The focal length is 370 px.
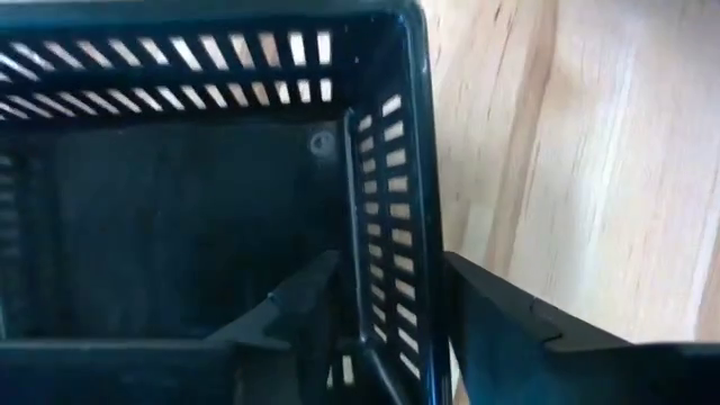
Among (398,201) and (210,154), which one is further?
(210,154)

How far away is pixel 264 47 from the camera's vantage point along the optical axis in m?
0.09

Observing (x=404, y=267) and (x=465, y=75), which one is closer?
(x=404, y=267)

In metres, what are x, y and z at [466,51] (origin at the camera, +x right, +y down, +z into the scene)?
(0.039, -0.058, 0.137)

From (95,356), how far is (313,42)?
0.08 m

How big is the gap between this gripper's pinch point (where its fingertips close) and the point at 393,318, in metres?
0.01

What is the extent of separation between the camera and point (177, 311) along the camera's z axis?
12.8 centimetres

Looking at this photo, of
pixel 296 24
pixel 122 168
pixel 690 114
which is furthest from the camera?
pixel 690 114

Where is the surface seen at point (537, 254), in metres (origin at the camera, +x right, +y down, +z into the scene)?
(0.068, 0.019, 0.142)

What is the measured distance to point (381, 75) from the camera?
0.10 meters

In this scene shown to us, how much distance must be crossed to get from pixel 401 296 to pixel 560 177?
0.09 metres

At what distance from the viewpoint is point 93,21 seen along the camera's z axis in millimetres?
75

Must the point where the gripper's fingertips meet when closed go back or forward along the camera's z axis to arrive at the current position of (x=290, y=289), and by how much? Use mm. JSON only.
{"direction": "back", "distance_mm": 32}

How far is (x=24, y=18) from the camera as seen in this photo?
0.08m

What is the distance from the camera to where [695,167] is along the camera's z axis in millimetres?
146

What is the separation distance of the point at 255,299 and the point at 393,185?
0.224 feet

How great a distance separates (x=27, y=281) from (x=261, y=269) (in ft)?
0.26

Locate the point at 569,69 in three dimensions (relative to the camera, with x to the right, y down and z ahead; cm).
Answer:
(8.1, -5.3, 14.0)

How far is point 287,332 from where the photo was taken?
6.0 centimetres

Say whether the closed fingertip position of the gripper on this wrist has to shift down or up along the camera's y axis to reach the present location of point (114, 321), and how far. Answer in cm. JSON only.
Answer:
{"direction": "down", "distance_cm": 2.2}

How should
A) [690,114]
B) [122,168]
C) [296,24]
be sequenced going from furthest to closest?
[690,114] > [122,168] > [296,24]

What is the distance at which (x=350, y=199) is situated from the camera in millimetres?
130

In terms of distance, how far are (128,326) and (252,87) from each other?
9.5 centimetres

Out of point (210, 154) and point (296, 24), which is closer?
point (296, 24)

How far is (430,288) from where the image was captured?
8.6 centimetres

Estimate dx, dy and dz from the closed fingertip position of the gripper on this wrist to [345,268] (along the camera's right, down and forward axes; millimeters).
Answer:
(-16, 3, 22)

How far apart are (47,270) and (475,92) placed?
16.6 cm
